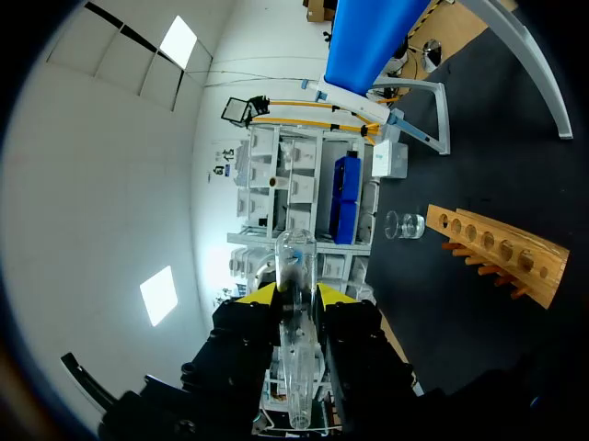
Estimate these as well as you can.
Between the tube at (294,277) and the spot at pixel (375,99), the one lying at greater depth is the spot at pixel (375,99).
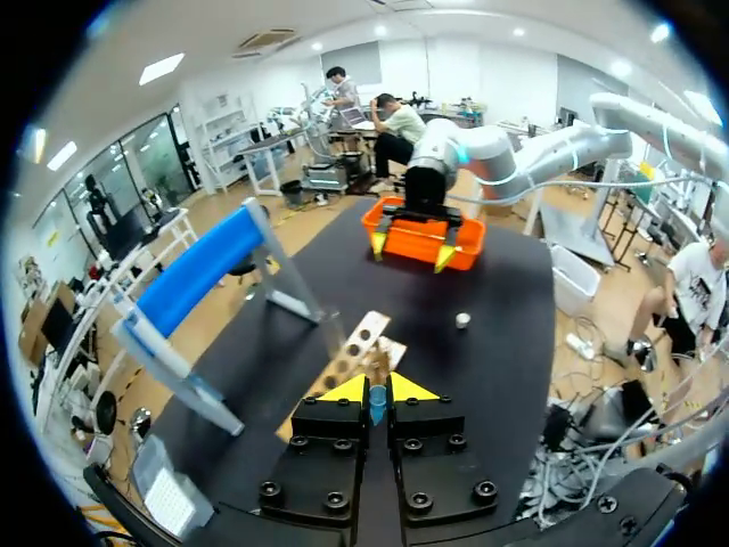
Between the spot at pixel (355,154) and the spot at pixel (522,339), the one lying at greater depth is the spot at pixel (355,154).
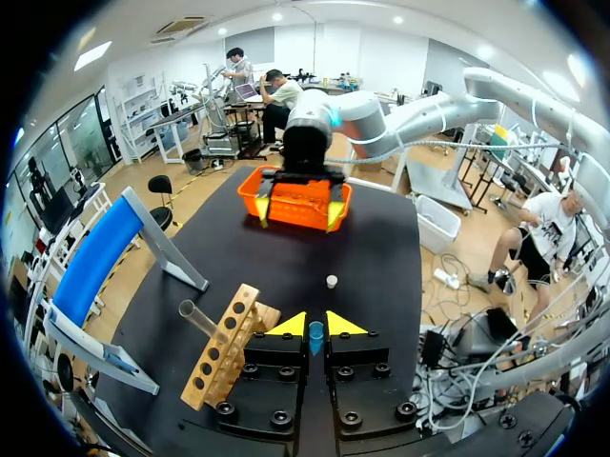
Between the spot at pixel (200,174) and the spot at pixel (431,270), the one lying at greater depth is the spot at pixel (200,174).
